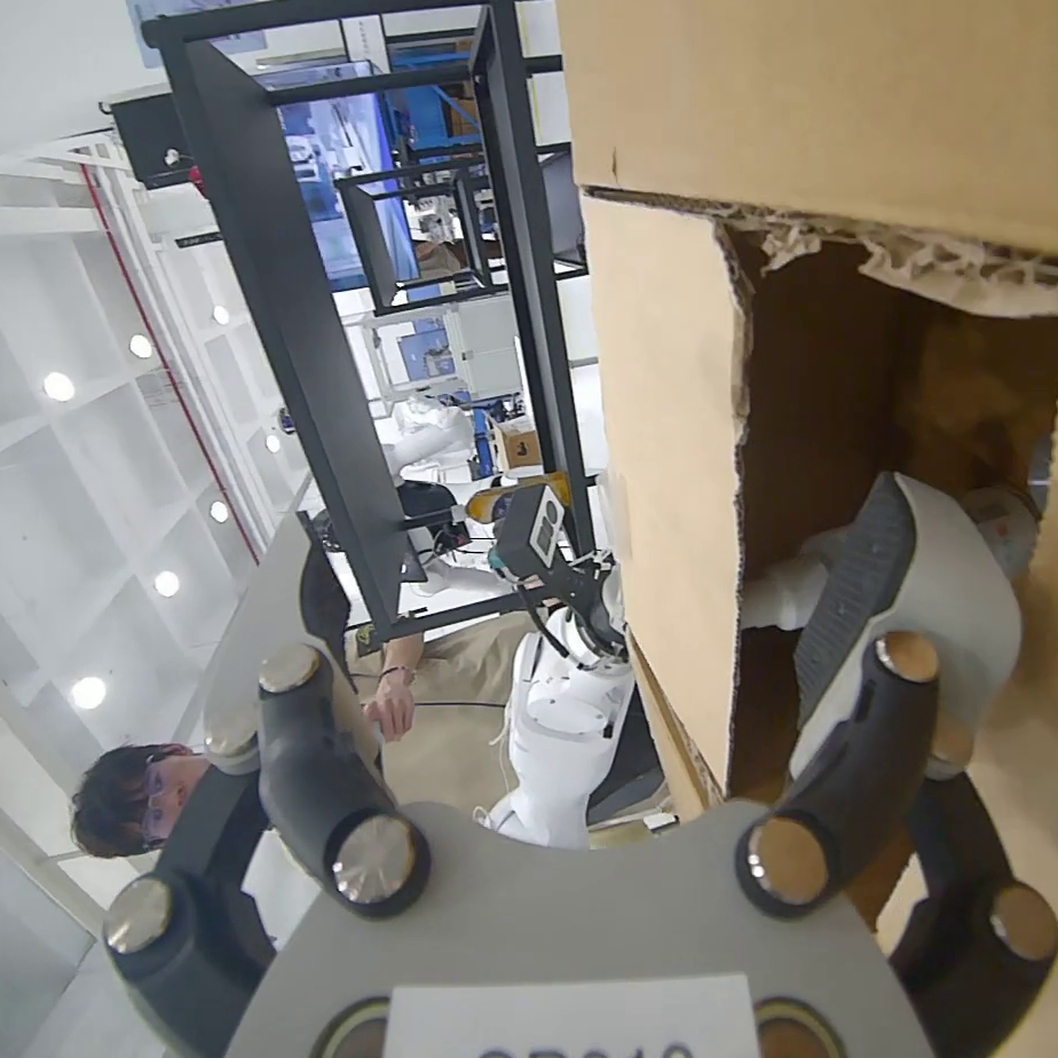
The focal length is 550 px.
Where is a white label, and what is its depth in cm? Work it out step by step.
Position in the image: (657, 1018)
Edges: (389, 1018), (753, 1018)
Size in pixels = 753 − 389 = 364 px
Real size ≈ 3.1 cm
Depth = focal length × real size ÷ size in pixels = 550 × 3.1 ÷ 364 = 4.7 cm
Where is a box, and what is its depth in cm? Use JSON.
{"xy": [821, 279], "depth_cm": 23.7}
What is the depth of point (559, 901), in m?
0.054
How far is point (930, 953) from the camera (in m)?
0.063
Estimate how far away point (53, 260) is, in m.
3.804
